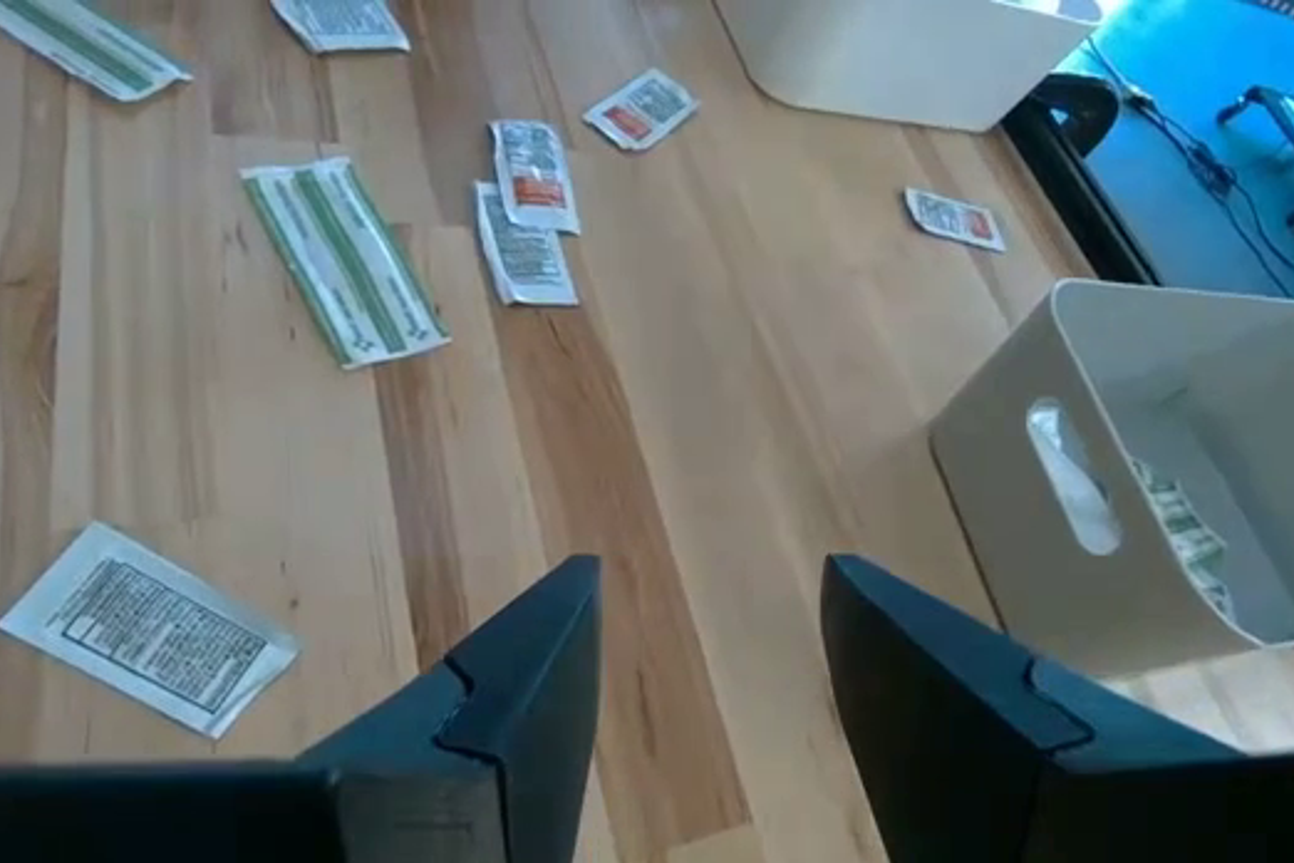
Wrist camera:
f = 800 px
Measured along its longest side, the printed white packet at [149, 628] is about 0.062 metres.
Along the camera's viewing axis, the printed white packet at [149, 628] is 0.205 metres out.
